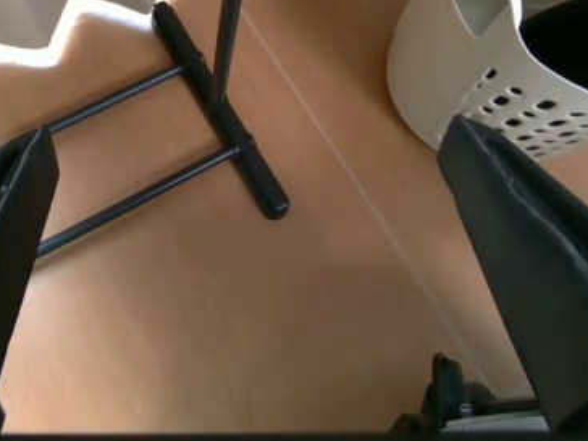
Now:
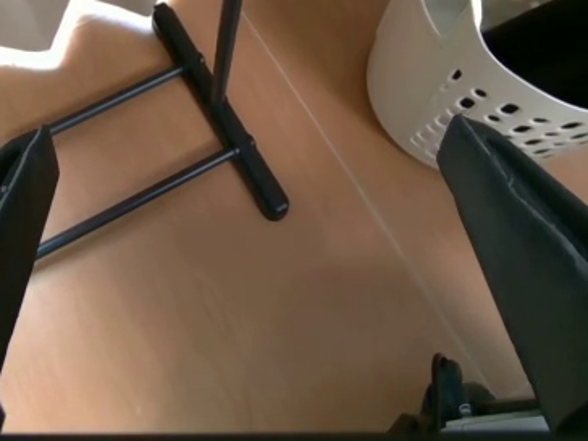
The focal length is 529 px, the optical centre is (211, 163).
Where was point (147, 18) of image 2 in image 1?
[147, 16]
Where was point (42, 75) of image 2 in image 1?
[41, 72]
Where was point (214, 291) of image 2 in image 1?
[213, 290]
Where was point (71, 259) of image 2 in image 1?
[72, 258]
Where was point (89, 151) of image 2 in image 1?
[89, 149]
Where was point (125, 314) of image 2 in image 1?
[124, 313]
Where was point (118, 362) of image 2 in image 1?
[118, 362]
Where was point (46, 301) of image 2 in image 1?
[46, 300]
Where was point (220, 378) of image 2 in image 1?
[220, 378]
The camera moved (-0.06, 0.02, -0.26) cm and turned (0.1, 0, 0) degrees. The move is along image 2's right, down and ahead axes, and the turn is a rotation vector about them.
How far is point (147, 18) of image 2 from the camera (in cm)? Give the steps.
In image 1: (147, 16)
Lens distortion: small
With the camera's turn undone = (147, 16) rotated by (-0.1, 0, 0) degrees = (147, 17)
Parallax in y = 17 - 18 = -1 px, too small to triangulate
Depth by eye ~ 92.6 cm
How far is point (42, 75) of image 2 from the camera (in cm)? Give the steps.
In image 1: (41, 72)
Lens distortion: small
With the camera's turn undone = (41, 72) rotated by (-0.1, 0, 0) degrees = (41, 73)
Parallax in y = 73 - 75 = -2 px, too small to triangulate
Depth by eye ~ 89.6 cm
